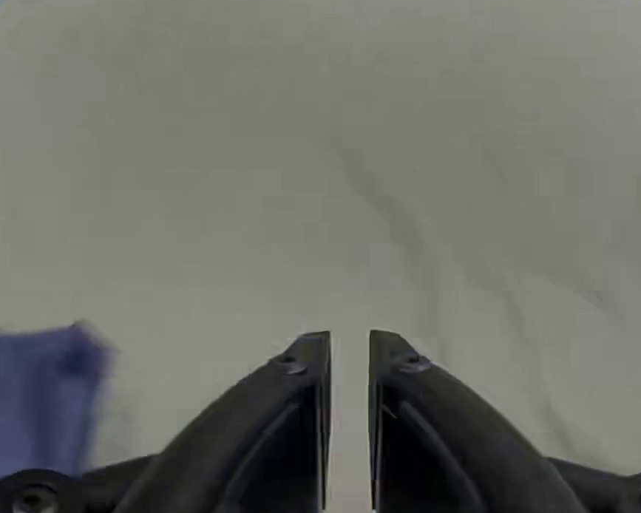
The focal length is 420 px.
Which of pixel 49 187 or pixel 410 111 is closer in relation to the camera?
pixel 49 187

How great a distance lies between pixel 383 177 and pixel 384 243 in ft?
0.199

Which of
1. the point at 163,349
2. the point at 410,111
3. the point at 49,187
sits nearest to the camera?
the point at 163,349

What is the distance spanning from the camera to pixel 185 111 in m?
0.342

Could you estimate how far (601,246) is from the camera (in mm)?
281

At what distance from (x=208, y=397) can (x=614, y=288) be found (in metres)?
0.277

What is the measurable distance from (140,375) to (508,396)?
205 millimetres

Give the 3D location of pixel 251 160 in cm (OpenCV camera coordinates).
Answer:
(-5.4, -7.2, 31.4)

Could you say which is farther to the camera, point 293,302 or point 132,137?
point 132,137

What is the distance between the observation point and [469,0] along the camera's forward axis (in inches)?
20.30

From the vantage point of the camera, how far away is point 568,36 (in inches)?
18.51

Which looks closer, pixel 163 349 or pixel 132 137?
pixel 163 349

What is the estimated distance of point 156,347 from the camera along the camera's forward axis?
231 millimetres

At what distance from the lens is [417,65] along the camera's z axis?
40.2 cm

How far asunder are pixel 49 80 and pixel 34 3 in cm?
28.2

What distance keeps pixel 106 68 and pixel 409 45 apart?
13.39 inches

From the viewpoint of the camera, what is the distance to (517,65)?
414 millimetres

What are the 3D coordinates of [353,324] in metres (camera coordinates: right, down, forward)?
(0.019, 0.040, 0.247)

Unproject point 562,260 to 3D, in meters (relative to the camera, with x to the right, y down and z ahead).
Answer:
(0.174, 0.011, 0.276)

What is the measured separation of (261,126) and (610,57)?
0.492 m

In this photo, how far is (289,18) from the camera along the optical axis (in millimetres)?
448

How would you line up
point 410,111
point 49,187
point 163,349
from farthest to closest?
point 410,111, point 49,187, point 163,349

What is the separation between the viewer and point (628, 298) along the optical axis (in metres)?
0.257
